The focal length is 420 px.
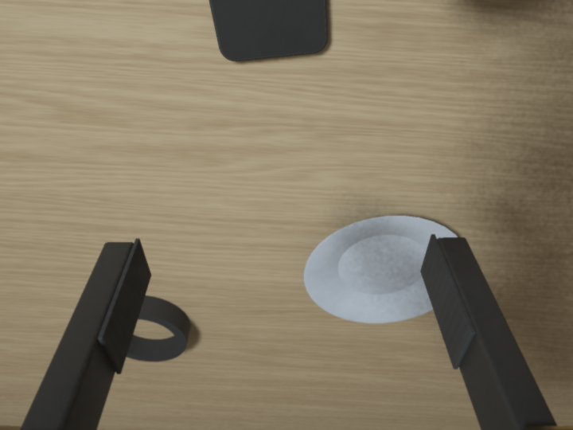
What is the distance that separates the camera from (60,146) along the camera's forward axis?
1.096 ft

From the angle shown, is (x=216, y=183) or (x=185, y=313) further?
(x=185, y=313)

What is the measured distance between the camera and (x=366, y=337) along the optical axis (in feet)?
1.65

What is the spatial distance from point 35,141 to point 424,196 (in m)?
0.32

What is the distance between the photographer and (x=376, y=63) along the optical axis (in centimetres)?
28.5

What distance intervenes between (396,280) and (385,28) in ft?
0.82

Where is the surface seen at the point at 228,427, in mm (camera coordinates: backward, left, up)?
(-680, 95, -346)

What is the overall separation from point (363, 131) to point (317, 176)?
5.4cm

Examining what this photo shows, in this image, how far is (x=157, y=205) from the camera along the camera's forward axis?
14.66 inches

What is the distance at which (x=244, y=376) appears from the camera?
569 millimetres

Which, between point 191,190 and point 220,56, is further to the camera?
point 191,190

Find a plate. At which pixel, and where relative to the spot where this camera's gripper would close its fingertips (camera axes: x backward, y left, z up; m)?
(373, 269), offset (-0.292, -0.087, -0.043)

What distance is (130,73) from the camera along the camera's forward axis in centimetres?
29.3

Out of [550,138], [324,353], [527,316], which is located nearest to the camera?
[550,138]

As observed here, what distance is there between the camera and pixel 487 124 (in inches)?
12.33

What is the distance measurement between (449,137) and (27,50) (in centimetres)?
30.9

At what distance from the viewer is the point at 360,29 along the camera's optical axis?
27.0 cm

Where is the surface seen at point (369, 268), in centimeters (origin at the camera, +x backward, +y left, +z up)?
(-41.5, -8.3, -5.4)
